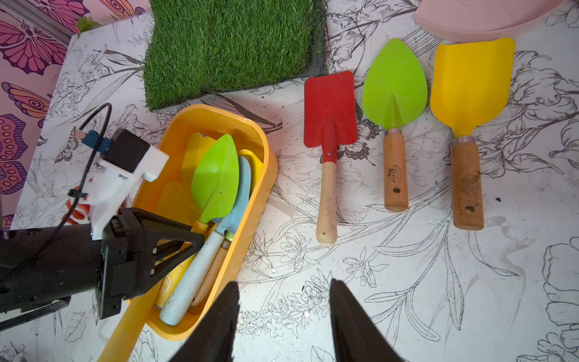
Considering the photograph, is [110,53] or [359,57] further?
[110,53]

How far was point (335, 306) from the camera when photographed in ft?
0.291

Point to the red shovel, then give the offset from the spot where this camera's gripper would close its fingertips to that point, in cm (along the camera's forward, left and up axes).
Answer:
[329,109], offset (17.1, -5.8, 13.3)

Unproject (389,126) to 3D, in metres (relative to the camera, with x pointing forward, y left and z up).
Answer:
(0.245, -0.127, 0.057)

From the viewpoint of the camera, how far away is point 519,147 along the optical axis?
20.7 centimetres

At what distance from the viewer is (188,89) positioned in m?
0.343

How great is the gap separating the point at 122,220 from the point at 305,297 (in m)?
0.206

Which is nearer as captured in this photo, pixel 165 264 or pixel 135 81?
pixel 165 264

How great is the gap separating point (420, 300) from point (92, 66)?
76.4cm

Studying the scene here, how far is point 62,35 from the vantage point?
1.886ft

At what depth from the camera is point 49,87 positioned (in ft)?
1.869

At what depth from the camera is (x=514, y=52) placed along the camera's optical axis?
202mm

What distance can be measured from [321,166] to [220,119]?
0.144m

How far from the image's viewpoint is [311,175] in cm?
26.9

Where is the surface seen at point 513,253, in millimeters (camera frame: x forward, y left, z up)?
(192, -217, -67)

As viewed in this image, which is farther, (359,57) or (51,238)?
(359,57)

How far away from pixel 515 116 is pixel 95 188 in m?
0.412

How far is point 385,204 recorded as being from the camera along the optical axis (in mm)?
208
